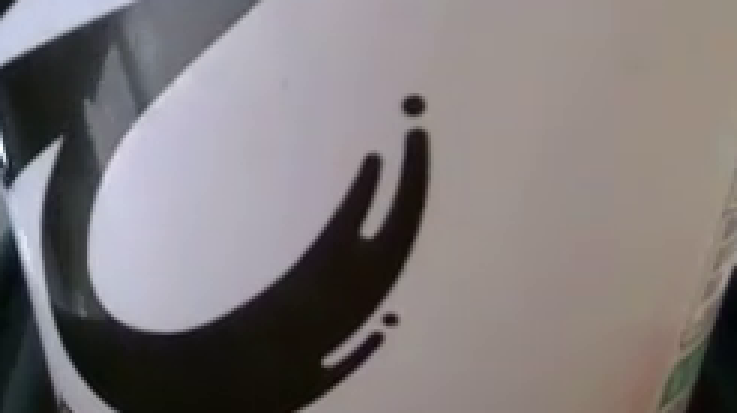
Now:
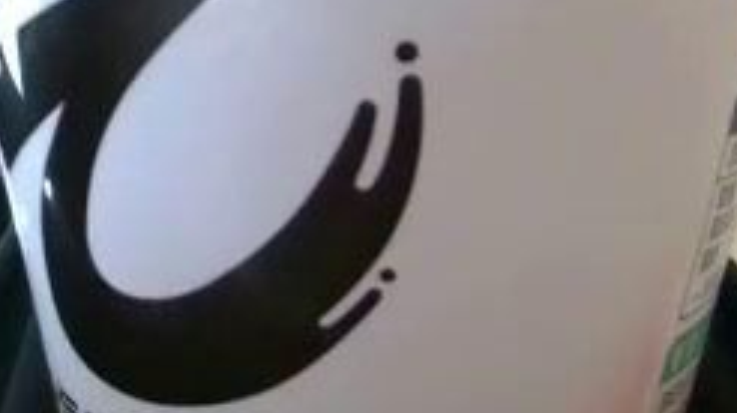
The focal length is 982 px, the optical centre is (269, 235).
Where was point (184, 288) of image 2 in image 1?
moved
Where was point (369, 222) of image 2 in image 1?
moved
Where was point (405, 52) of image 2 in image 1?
moved
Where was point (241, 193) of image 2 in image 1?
moved
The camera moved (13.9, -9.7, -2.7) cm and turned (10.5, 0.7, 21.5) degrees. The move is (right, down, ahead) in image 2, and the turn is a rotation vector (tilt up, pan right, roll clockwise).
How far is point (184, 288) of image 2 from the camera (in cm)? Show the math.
Same point in image 1: it moved, so can't triangulate
Estimated depth ≈ 6.9 cm
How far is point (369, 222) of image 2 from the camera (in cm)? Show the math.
Same point in image 1: it moved, so can't triangulate
Estimated depth ≈ 6.5 cm
